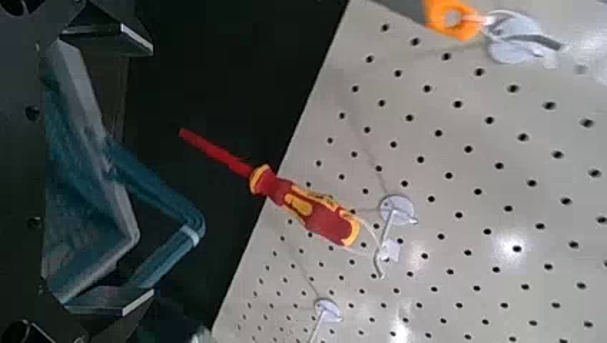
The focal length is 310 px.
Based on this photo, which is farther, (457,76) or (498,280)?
(498,280)

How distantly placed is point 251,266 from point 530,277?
0.320m

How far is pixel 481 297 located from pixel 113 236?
410 mm

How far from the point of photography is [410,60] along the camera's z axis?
0.269m

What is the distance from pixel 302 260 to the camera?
1.276 ft

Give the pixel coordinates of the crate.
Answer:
(72, 157)

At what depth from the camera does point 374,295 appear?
1.188ft

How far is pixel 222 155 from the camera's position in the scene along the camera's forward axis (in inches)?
10.84

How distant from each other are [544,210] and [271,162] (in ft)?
0.908

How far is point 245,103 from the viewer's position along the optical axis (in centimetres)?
36.4

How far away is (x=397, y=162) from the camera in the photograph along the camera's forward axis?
0.302m

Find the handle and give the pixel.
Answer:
(155, 215)

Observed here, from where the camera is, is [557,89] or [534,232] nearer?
[557,89]

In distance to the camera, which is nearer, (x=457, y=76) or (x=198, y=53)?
(x=457, y=76)

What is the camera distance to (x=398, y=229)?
323 millimetres

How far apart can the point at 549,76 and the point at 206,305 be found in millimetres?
554

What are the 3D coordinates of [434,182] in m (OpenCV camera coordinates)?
(0.122, 0.007, 0.293)

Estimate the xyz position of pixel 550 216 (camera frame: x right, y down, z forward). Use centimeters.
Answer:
(20.9, 3.5, 26.3)

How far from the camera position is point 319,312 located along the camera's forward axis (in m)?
0.401
